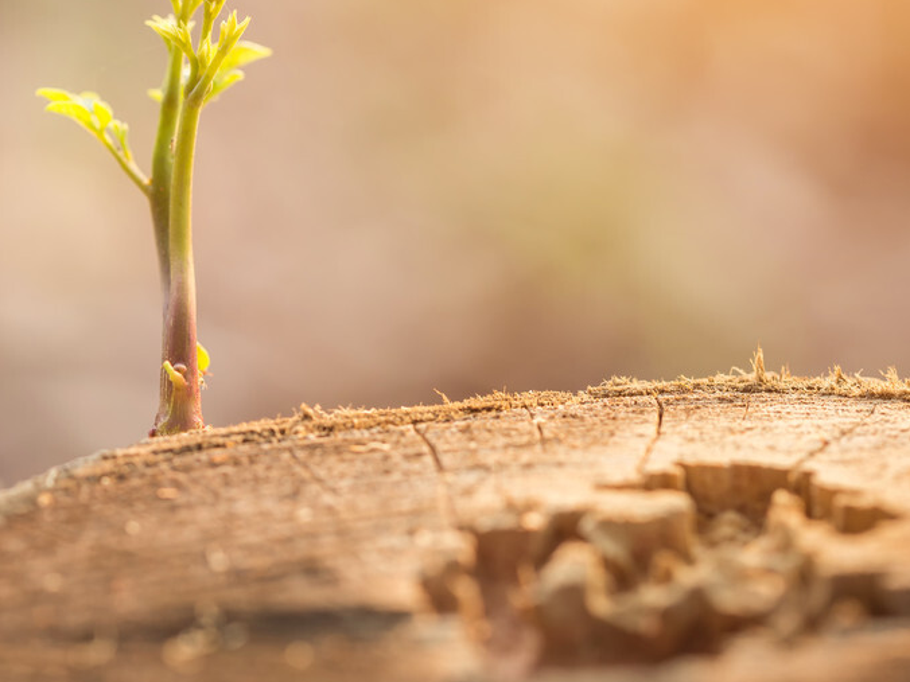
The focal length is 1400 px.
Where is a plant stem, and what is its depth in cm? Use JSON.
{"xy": [164, 203], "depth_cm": 20.5}
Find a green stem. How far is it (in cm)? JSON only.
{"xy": [182, 288], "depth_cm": 20.1}
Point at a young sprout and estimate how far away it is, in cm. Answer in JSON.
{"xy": [174, 156], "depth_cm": 20.4}
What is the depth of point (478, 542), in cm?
14.5
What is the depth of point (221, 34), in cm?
20.3
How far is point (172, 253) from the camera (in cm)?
20.3
